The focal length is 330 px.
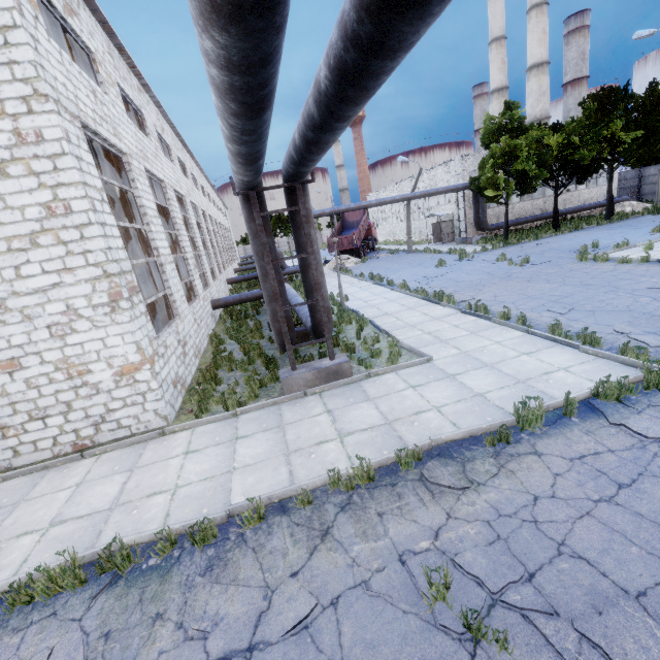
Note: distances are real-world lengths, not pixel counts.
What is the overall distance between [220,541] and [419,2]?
18.9ft

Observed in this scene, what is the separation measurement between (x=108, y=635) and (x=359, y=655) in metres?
2.77

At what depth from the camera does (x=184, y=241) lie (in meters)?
15.0

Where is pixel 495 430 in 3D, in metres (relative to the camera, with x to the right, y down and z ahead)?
(2.81, 1.71, 5.60)

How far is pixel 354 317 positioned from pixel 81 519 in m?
9.58

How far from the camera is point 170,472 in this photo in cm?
617

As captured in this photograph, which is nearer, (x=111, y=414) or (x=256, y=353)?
(x=111, y=414)

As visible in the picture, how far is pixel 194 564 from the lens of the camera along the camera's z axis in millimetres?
4246

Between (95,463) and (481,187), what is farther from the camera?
(481,187)

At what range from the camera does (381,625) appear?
3.23m

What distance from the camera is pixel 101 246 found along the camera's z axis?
6.75 metres

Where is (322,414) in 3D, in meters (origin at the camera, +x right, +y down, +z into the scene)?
(-0.17, 1.82, 7.15)

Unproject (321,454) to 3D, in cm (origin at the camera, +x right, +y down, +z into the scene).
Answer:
(-16, 221, 587)

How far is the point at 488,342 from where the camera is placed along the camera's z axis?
9.05m

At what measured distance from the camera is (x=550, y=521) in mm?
3910

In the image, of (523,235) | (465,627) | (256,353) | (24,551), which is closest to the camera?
(465,627)

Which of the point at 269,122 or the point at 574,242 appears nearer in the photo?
the point at 269,122

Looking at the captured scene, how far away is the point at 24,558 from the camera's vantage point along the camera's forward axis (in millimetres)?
4867

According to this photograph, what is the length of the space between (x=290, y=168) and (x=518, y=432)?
6180 mm

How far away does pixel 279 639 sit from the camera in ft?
10.7

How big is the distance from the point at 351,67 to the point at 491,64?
205ft

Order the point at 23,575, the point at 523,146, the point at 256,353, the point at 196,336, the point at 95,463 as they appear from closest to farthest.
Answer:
the point at 23,575
the point at 95,463
the point at 256,353
the point at 196,336
the point at 523,146

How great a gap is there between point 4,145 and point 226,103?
6203 mm
